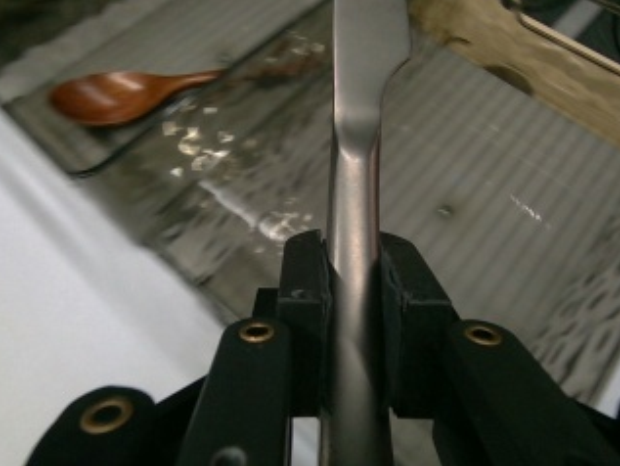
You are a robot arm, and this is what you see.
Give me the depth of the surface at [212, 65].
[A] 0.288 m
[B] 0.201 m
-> A
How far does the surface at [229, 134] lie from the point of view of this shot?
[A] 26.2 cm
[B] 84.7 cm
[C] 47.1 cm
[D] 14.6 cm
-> A
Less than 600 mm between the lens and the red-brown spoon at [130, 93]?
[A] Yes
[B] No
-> A
